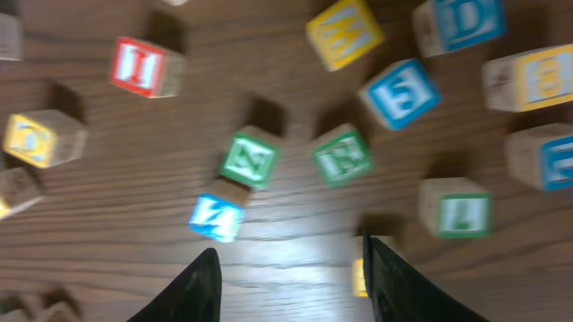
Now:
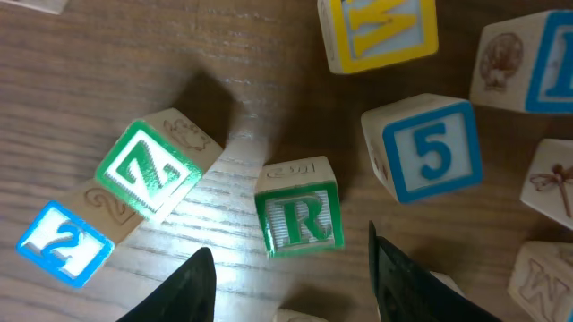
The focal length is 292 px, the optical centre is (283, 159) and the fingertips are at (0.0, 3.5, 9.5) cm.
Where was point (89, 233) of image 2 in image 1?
[229, 206]
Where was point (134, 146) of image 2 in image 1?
[238, 147]
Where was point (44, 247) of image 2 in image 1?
[205, 222]
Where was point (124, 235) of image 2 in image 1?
[245, 204]
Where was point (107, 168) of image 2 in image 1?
[225, 165]
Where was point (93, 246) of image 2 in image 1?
[232, 213]
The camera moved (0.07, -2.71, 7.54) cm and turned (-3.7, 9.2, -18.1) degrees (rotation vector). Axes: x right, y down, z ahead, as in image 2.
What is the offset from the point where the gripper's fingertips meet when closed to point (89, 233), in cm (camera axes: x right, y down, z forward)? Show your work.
Match in image 1: (229, 206)
Lens distortion: small
Without the rotation = (229, 206) rotated by (3.7, -9.2, 18.1) degrees = (170, 161)
Parallax in x = 170 - 89 = 81 px
Pixels from centre = 170 - 283 = -113 px
Depth = (focal length * move right - pixels from centre * move ahead) / parallax = (292 * 0.07 - (-113) * 7.54) / 81 = (20.44 - (-852.02)) / 81 = 872.46 / 81 = 10.8 cm
Right of the camera = (x - centre x) * depth / focal length = (89 - 283) * 10.8 / 292 = -7.2 cm
Down from the camera = (y - centre y) * depth / focal length = (233 - 159) * 10.8 / 292 = 2.7 cm
From the fingertips = (right, down, depth) - fingertips = (-7.2, 2.7, 10.8) - (0.0, 3.5, 9.5) = (-7.2, -0.8, 1.3) cm
Between the fingers? no
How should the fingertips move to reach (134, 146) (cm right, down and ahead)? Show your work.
Match in image 1: (238, 147)
Lens distortion: small
Without the rotation = (238, 147) rotated by (3.7, -9.2, 18.1) degrees = (198, 106)
Parallax in x = 198 - 134 = 64 px
Pixels from centre = 198 - 283 = -85 px
Depth = (focal length * move right - pixels from centre * move ahead) / parallax = (292 * 0.07 - (-85) * 7.54) / 64 = (20.44 - (-640.9)) / 64 = 661.34 / 64 = 10.3 cm
Right of the camera = (x - centre x) * depth / focal length = (134 - 283) * 10.3 / 292 = -5.3 cm
Down from the camera = (y - centre y) * depth / focal length = (146 - 159) * 10.3 / 292 = -0.5 cm
From the fingertips = (right, down, depth) - fingertips = (-5.3, -0.5, 10.3) - (0.0, 3.5, 9.5) = (-5.3, -4.0, 0.8) cm
Between the fingers? no
